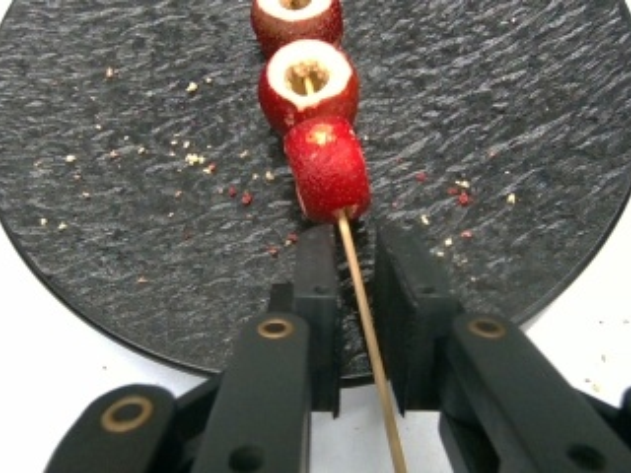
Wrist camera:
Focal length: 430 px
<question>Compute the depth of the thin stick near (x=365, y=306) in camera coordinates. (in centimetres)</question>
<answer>8.8 cm.</answer>
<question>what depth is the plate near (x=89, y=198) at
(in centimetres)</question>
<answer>12.5 cm.</answer>
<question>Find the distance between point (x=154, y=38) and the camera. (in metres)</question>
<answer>0.152 m.</answer>
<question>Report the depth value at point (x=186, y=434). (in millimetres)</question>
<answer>60 mm.</answer>
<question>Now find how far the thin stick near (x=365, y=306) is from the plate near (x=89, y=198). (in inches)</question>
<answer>3.5 in.</answer>
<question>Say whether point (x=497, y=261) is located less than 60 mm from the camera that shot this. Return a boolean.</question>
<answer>False</answer>
